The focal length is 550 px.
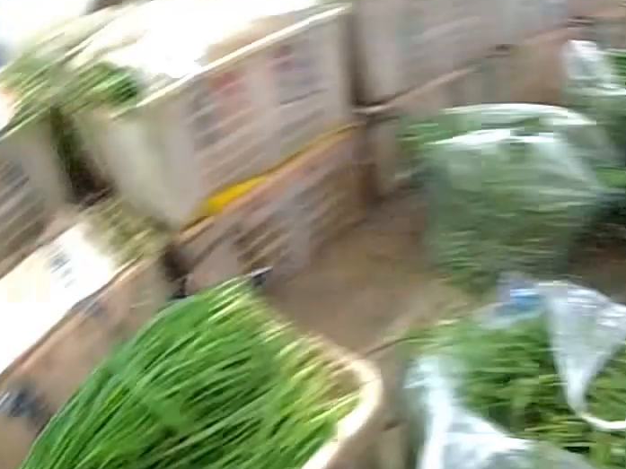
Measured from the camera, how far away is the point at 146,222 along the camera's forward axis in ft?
4.679

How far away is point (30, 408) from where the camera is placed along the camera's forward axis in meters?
1.159

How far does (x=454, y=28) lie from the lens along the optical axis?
1.780m

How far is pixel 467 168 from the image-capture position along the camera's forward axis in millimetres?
1322

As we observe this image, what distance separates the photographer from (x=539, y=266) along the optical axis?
59.25 inches

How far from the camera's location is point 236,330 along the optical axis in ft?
2.896

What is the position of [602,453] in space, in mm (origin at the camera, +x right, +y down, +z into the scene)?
(385, 291, 625)

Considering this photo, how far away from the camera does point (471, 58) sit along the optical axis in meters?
1.838

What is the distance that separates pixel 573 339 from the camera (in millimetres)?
731

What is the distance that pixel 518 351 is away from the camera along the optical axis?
0.839m

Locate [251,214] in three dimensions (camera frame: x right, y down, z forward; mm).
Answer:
(-174, -60, 1548)

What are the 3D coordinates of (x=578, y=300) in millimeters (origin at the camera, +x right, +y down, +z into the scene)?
(409, 95, 782)
